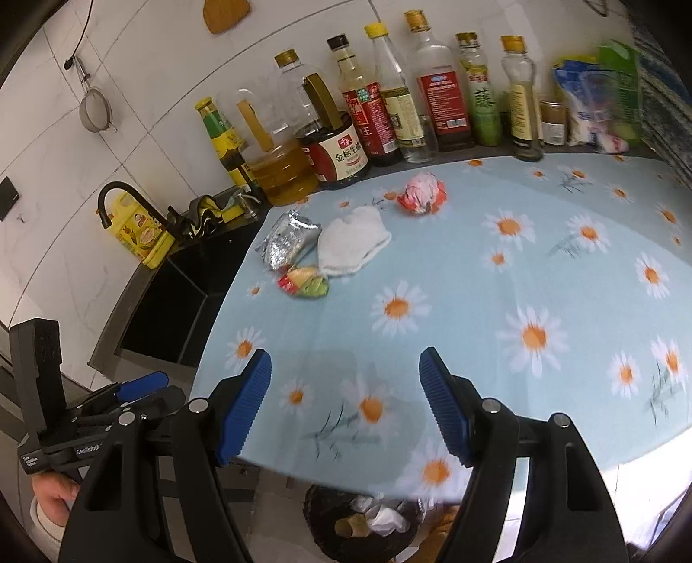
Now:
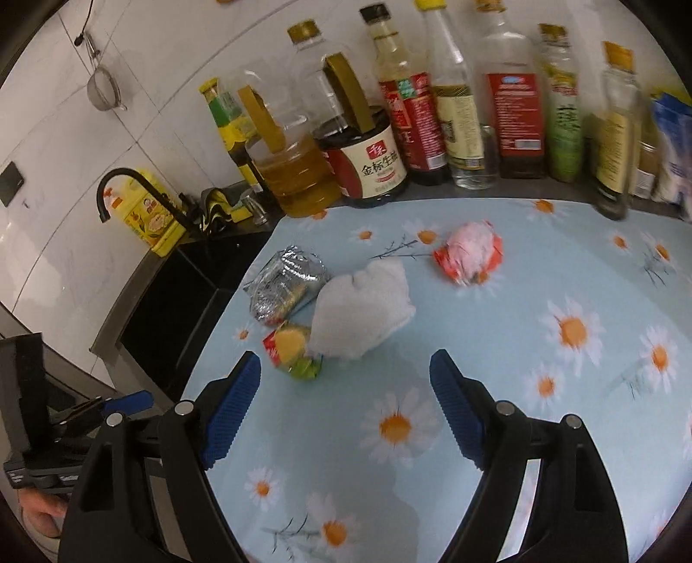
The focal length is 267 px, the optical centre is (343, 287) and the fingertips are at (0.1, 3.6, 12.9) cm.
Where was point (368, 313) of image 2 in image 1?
[360, 236]
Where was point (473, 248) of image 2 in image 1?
[423, 186]
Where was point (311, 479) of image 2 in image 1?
[339, 369]
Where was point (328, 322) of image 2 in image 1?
[332, 247]
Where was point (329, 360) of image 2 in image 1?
[334, 279]
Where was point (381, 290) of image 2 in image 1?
[365, 222]
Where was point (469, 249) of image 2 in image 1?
[420, 187]
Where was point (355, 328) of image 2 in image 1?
[352, 247]
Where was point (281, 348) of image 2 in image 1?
[295, 279]
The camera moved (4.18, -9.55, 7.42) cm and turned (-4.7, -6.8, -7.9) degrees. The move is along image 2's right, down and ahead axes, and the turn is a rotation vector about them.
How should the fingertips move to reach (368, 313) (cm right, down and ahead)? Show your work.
Same point in image 1: (360, 236)
Lens distortion: small
Corrected for the turn = (360, 236) rotated by (4.7, 6.8, 7.9) degrees = (401, 217)
Disparity in y = 217 - 313 = -96 px
Pixels from centre = 217 - 287 = -70 px
Depth = (focal length * move down - pixels from centre * move ahead) / disparity = (267 * (-9.55) - (-70) * 7.42) / (-96) = (-2549.85 - (-519.4)) / (-96) = -2030.45 / (-96) = 21.2 cm
Right of the camera = (x - centre x) * depth / focal length = (368 - 343) * 21.2 / 267 = 2.0 cm
Down from the camera = (y - centre y) * depth / focal length = (313 - 287) * 21.2 / 267 = 2.1 cm
Offset = (right, down, depth) - fingertips = (2.0, 2.1, 21.2) - (0.1, 3.6, 12.9) = (1.9, -1.5, 8.3) cm
Between the fingers? no
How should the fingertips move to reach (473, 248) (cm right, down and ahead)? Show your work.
Same point in image 1: (423, 186)
Lens distortion: too large to triangulate
Estimated depth: about 19.4 cm
Right of the camera: about 10.5 cm
Down from the camera: about -3.1 cm
Offset = (right, down, depth) - fingertips = (10.5, -3.1, 19.4) - (0.1, 3.6, 12.9) = (10.4, -6.7, 6.5) cm
Between the fingers? no
